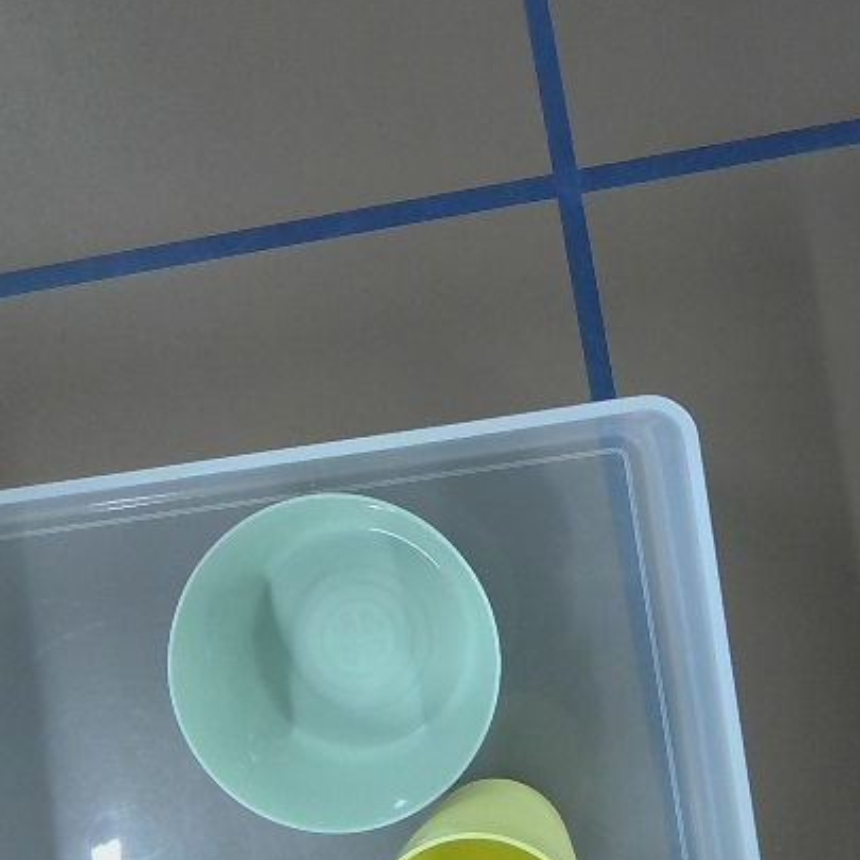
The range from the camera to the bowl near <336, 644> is 39.1 cm.
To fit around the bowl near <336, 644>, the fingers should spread 12.4 cm.
